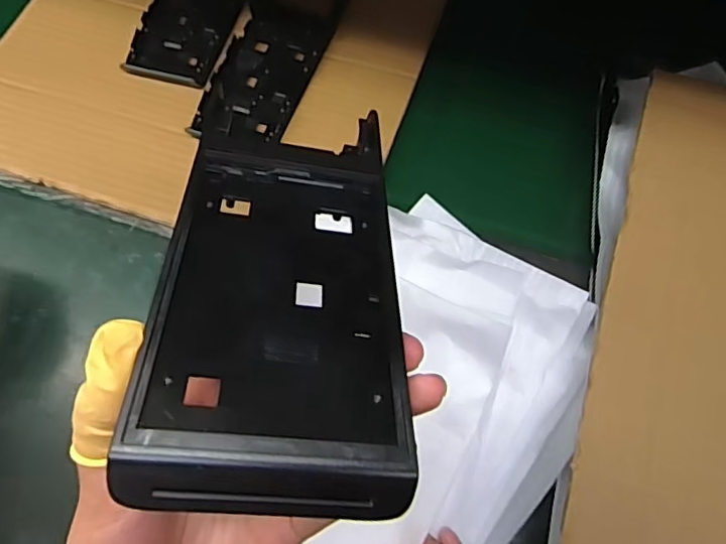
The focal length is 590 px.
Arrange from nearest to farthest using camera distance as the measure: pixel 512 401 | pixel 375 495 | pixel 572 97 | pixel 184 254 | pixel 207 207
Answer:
pixel 375 495
pixel 184 254
pixel 207 207
pixel 512 401
pixel 572 97

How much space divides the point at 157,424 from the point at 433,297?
25.7 centimetres

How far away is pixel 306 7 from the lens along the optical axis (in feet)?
1.814

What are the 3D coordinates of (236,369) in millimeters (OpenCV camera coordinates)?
(-36, 28, 169)

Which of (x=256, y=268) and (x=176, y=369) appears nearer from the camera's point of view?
(x=176, y=369)

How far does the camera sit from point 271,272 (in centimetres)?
19.8

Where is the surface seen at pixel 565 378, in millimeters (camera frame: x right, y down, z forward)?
(135, 71, 395)

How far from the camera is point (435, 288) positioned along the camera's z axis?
391 millimetres

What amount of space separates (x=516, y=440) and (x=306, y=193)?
24.5 cm

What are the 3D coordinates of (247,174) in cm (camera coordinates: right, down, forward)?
(-4.6, -3.9, 23.7)

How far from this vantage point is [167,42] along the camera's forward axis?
1.774ft

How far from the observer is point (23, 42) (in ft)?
1.819

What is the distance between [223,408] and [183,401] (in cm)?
1.1

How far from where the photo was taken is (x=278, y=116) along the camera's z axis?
1.656 ft

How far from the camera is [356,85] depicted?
534mm

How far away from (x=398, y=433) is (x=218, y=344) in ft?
0.190

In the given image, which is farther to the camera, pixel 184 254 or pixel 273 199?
pixel 273 199

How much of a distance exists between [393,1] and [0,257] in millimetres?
414

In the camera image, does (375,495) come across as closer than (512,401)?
Yes

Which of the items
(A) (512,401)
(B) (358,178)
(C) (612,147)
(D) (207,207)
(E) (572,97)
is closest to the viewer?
(D) (207,207)

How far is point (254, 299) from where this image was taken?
188 millimetres

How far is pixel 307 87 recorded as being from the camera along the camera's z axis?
527 mm

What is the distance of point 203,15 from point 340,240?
43.6 centimetres
